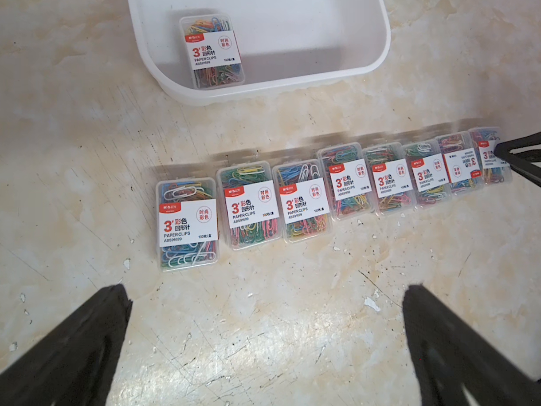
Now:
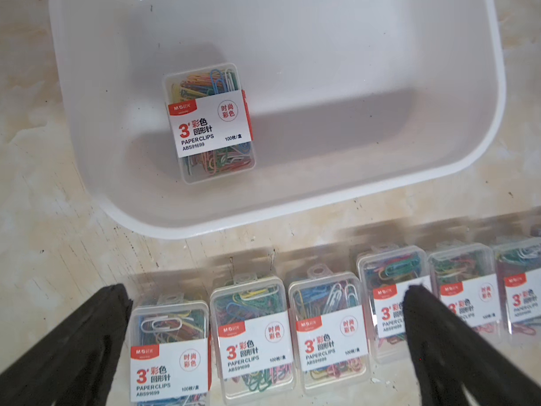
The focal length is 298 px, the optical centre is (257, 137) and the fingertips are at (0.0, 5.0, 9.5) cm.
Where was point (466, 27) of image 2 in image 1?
[365, 0]
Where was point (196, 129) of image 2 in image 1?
[204, 52]
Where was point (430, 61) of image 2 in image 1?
[348, 28]
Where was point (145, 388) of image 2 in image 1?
[171, 235]
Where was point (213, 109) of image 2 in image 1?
[215, 41]
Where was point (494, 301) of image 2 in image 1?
[406, 176]
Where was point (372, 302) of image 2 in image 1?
[329, 176]
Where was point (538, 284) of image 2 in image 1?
[431, 166]
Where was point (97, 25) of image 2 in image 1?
out of view
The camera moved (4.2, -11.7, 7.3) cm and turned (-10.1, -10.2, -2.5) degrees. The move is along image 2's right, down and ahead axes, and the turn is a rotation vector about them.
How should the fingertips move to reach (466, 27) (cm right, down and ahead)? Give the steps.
Match in image 1: (365, 0)
Lens distortion: small, but non-square pixels can throw off triangulation
Estimated depth ~ 18.9 cm
Right of the camera ~ 13.2 cm
Down from the camera ~ -6.5 cm
Offset = (right, down, depth) - fingertips = (13.2, -6.5, 18.9) - (0.0, 5.0, 9.5) = (13.2, -11.5, 9.4) cm
Would closing now pinch that exact spot? no
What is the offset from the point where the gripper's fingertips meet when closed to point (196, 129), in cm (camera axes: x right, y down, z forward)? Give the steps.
Match in image 1: (204, 52)
Lens distortion: small
With the camera's turn undone = (204, 52) rotated by (10.1, 10.2, 2.5) degrees = (261, -8)
Parallax in y = -8 - 129 = -137 px
Pixels from centre = -8 - 137 = -145 px
Depth = (focal length * move down - pixels from centre * move ahead) / parallax = (298 * (-11.7) - (-145) * 7.3) / (-137) = (-3486.6 - (-1058.5)) / (-137) = -2428.1 / (-137) = 17.7 cm
Right of the camera = (x - centre x) * depth / focal length = (196 - 257) * 17.7 / 298 = -3.6 cm
Down from the camera = (y - centre y) * depth / focal length = (129 - 137) * 17.7 / 298 = -0.5 cm
Offset = (right, down, depth) - fingertips = (-3.6, -0.5, 17.7) - (0.0, 5.0, 9.5) = (-3.6, -5.5, 8.2) cm
Would closing now pinch that exact spot? no
